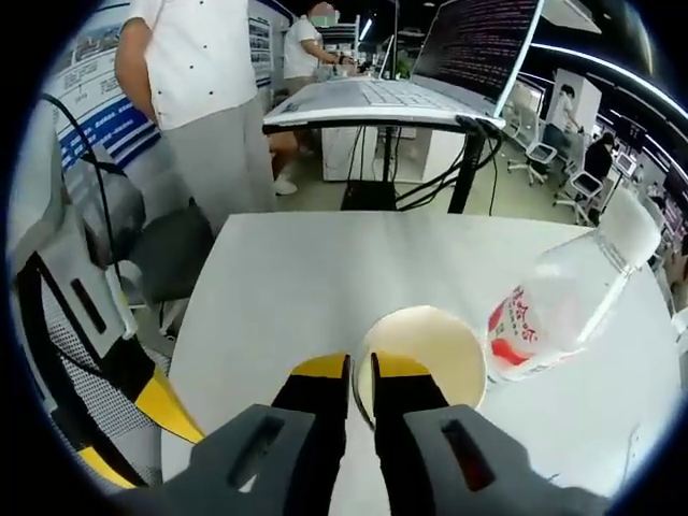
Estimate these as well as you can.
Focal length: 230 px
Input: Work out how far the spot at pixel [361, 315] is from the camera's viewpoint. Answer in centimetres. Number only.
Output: 19.5
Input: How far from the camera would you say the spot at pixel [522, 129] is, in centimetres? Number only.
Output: 188.8
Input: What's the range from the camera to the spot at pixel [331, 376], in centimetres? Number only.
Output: 8.0
